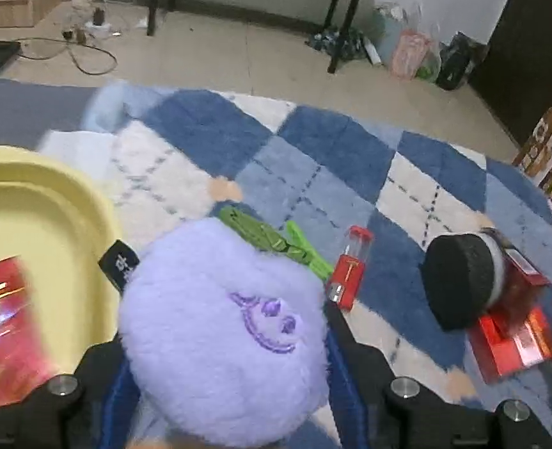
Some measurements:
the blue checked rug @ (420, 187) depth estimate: 16.4 inches.
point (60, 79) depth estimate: 45.6 inches.
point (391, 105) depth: 64.8 inches.
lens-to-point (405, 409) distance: 2.8 inches.
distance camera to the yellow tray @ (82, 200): 10.4 inches.
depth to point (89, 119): 13.8 inches.
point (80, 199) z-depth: 10.4 inches.
